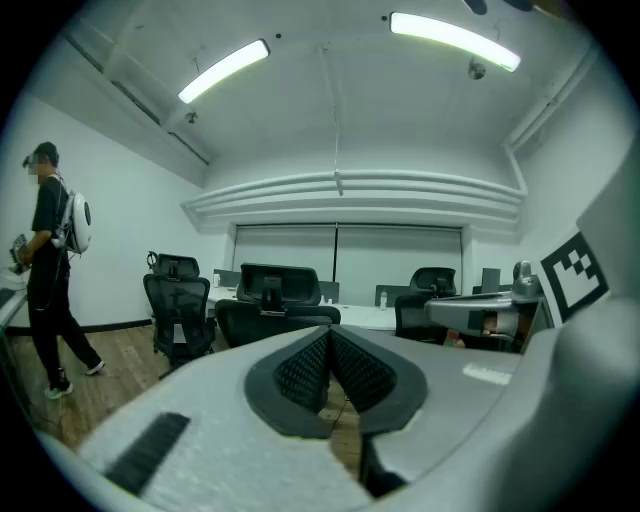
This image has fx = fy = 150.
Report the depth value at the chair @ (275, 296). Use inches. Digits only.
18.7
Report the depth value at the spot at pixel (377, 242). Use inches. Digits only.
72.5
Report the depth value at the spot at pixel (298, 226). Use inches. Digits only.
83.1
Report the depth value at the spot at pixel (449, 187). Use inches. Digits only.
45.6
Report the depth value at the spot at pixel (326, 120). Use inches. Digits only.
67.0
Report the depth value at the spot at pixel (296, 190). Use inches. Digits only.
62.2
